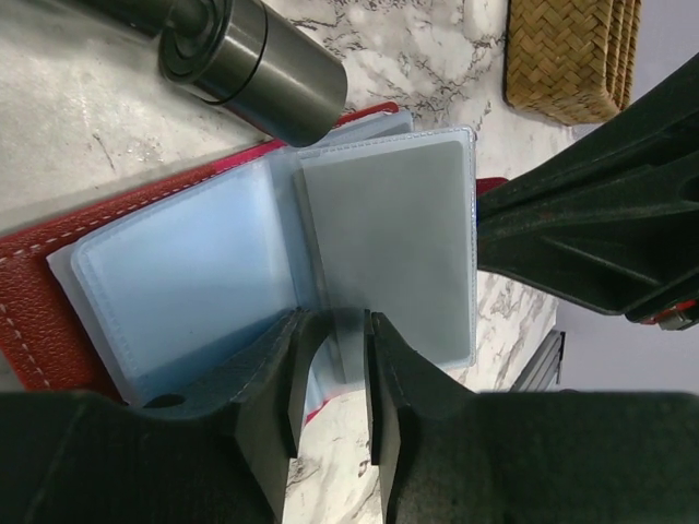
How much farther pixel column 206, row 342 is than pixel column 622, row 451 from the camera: 3.3 inches.
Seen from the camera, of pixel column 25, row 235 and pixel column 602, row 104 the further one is pixel column 602, row 104.
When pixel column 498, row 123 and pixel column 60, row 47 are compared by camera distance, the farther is pixel column 498, row 123.
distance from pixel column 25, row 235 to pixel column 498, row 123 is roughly 11.8 inches
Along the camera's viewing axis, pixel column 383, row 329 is 4.8 inches out.
